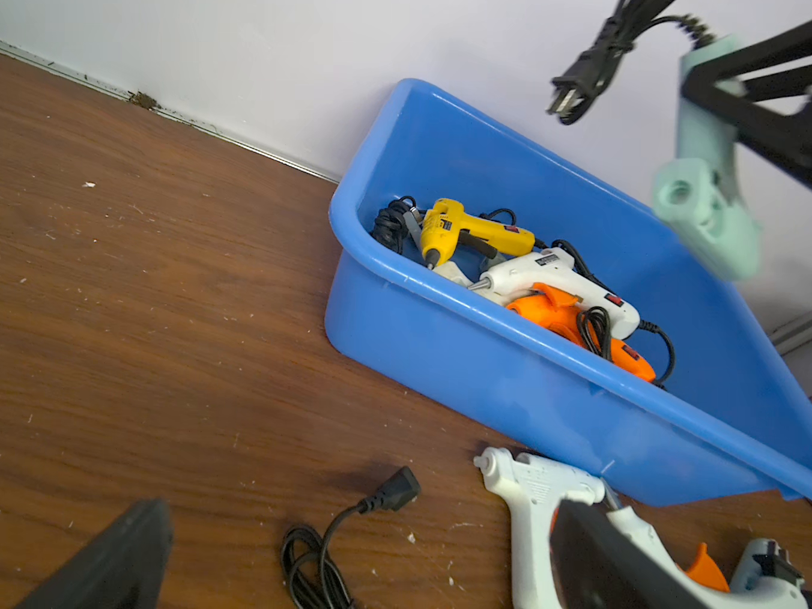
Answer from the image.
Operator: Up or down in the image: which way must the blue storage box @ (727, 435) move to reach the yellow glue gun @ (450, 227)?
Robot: up
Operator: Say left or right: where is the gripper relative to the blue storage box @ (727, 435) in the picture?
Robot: left
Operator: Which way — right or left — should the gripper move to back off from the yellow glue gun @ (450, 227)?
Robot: left
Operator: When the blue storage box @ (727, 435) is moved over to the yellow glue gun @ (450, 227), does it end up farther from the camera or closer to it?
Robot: farther
